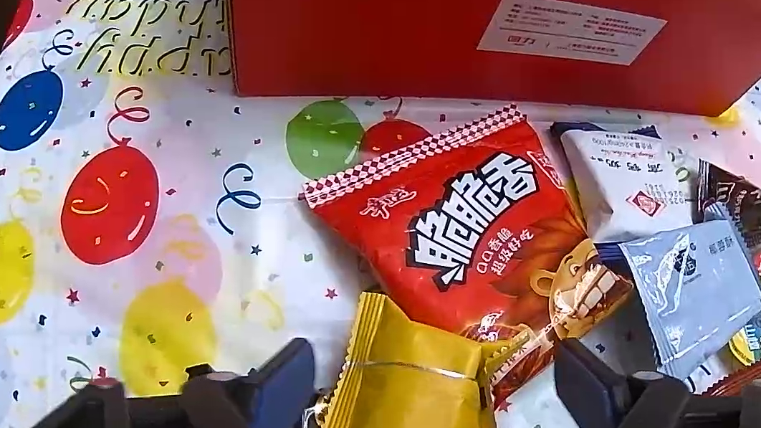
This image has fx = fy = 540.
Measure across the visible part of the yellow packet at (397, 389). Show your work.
Actual size ≈ 4.7 cm
Edges: (340, 378), (491, 408)
Size in the image = √((491 − 340)² + (408 − 378)²) = 154 px
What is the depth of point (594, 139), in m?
0.24
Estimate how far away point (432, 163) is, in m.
0.21
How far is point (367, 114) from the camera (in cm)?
23.6
